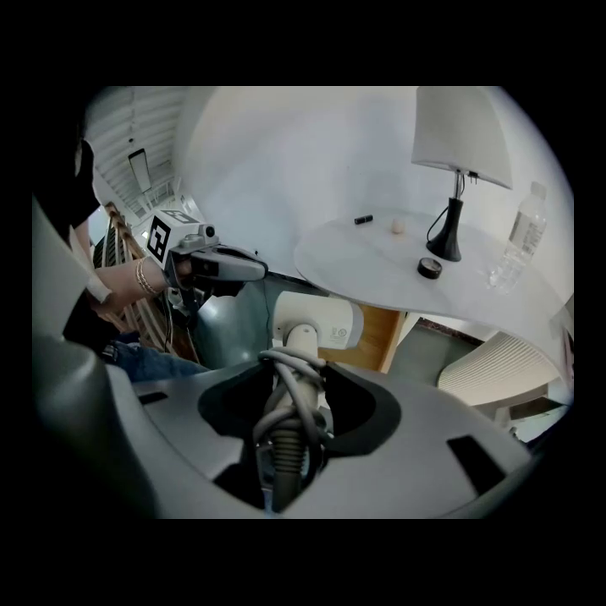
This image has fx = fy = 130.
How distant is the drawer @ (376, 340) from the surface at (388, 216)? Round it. Roughly 50 centimeters
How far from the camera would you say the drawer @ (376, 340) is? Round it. Roughly 37 centimeters
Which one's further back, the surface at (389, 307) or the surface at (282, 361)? The surface at (389, 307)
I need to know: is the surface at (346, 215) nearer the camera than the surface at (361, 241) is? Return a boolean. False
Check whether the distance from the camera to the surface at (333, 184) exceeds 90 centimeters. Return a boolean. False
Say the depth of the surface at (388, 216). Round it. Roughly 43 centimeters
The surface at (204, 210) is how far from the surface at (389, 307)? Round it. Roughly 300 centimeters
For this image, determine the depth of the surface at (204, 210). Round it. Roughly 175 centimeters
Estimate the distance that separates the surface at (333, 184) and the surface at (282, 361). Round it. Roughly 85 centimeters
